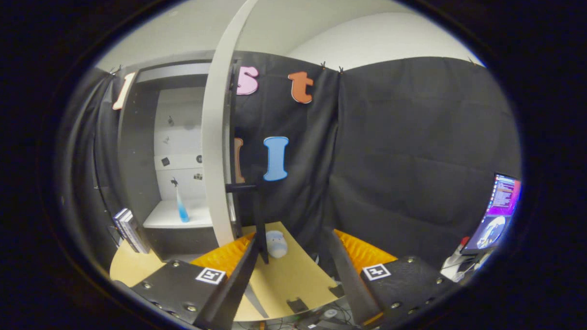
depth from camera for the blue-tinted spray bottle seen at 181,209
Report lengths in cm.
43
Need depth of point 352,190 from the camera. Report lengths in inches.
39
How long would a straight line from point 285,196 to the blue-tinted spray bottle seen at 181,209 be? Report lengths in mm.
757
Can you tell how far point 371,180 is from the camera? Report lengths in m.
0.88
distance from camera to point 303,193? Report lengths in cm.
116
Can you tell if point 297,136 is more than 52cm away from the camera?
Yes
